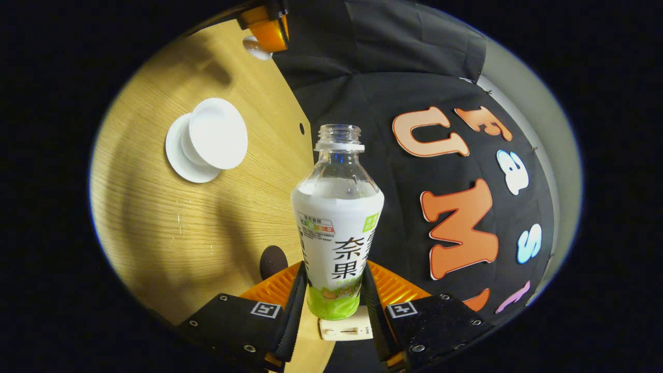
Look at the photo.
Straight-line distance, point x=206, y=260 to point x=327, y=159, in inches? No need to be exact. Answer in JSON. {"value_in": 8}
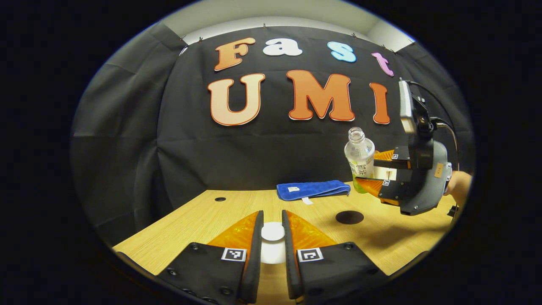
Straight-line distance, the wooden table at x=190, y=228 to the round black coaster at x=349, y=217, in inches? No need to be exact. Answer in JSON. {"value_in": 21}
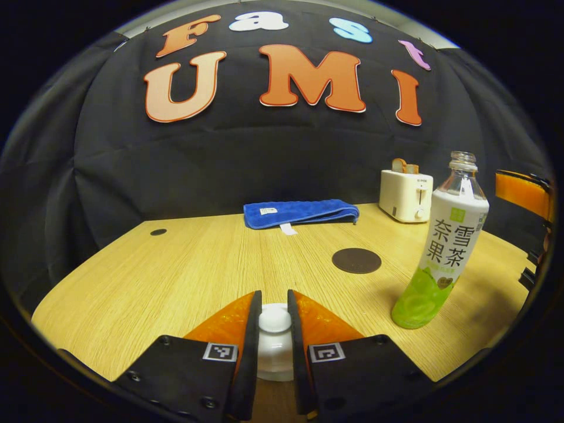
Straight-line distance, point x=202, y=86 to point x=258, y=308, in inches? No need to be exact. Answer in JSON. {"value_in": 27}
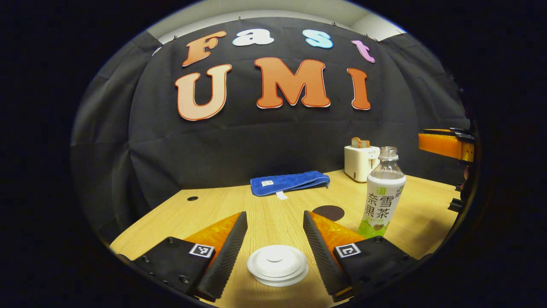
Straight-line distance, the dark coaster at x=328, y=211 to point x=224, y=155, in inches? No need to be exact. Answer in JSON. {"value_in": 21}
